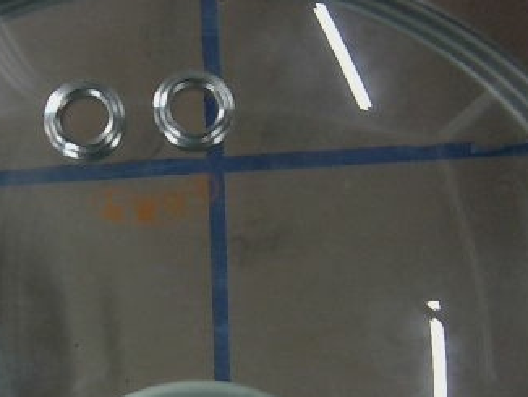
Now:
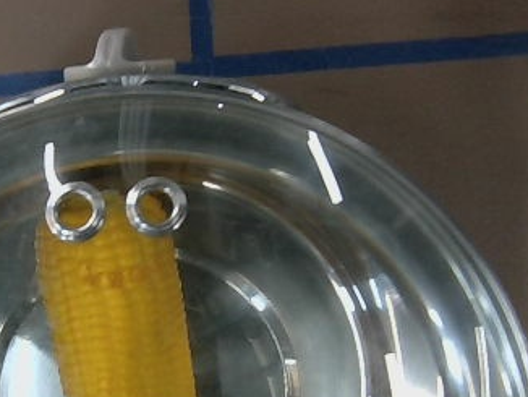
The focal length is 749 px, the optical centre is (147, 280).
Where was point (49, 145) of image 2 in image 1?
out of view
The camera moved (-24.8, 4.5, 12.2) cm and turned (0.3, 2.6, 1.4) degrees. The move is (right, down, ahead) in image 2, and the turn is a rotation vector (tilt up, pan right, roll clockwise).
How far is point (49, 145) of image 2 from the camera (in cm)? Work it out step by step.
Match in image 1: out of view, so can't triangulate
Depth ≈ 21.5 cm
